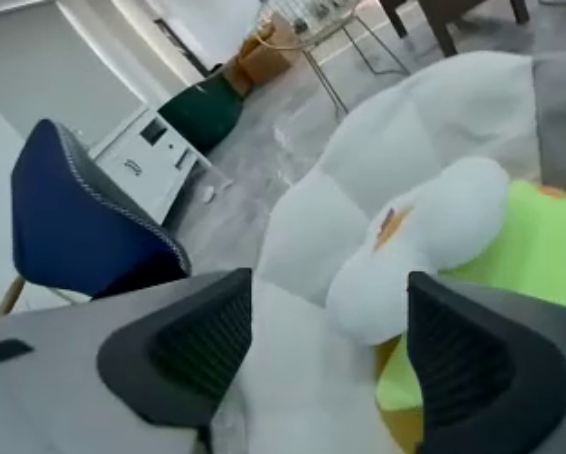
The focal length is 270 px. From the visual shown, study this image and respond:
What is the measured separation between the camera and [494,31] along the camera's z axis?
79.2 cm

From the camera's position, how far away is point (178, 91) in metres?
3.264

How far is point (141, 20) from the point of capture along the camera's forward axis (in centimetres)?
297.6

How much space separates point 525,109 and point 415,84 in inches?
9.09

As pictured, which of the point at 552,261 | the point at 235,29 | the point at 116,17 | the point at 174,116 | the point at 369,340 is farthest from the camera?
the point at 235,29

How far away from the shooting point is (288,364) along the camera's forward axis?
0.464 meters

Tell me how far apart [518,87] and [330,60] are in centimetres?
213.3

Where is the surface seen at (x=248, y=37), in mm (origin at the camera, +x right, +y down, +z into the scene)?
(-498, -2233, 2774)

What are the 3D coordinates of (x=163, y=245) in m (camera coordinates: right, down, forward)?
(-0.226, 0.041, 0.525)

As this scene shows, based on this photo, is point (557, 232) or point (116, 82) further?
point (116, 82)

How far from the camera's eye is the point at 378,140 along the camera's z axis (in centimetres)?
51.2

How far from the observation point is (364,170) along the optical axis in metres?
0.530

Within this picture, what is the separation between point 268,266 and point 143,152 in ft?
5.736

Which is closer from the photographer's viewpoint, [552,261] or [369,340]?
[552,261]

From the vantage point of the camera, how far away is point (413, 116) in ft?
1.543

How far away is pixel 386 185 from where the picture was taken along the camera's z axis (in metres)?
0.507

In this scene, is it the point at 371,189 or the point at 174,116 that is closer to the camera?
the point at 371,189

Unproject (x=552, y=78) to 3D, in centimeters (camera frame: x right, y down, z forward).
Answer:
(44.8, -21.7, 27.3)

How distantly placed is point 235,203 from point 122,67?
2.449 m

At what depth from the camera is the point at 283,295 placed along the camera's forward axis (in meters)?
0.543

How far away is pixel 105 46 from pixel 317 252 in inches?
136.85

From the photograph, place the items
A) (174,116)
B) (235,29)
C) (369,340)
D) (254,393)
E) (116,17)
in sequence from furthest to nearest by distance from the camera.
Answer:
(235,29) → (116,17) → (174,116) → (254,393) → (369,340)

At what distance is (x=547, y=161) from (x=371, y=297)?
38.7cm
